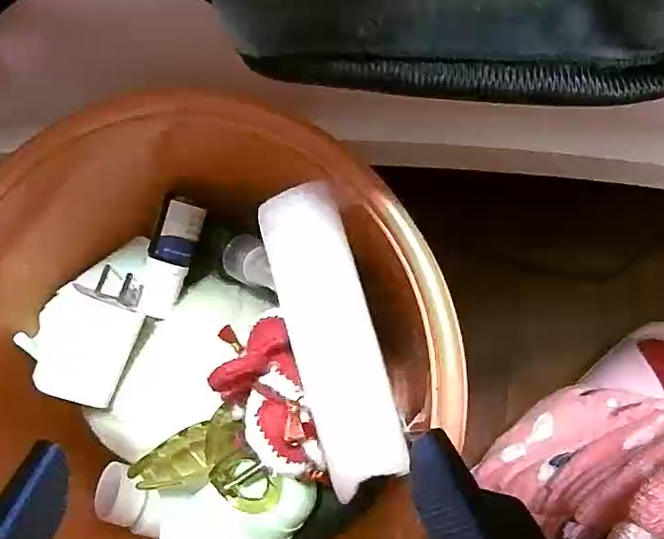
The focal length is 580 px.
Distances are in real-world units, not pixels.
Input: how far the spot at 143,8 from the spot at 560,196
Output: Around 33.6 centimetres
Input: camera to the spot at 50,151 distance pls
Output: Around 21.3 centimetres
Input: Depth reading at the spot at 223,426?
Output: Around 25.1 centimetres
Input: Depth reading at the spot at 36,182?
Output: Around 22.4 centimetres
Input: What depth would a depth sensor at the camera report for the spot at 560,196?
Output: Around 42.3 centimetres
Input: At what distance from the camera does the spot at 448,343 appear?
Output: Around 17.6 centimetres
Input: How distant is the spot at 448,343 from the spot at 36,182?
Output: Around 18.1 centimetres
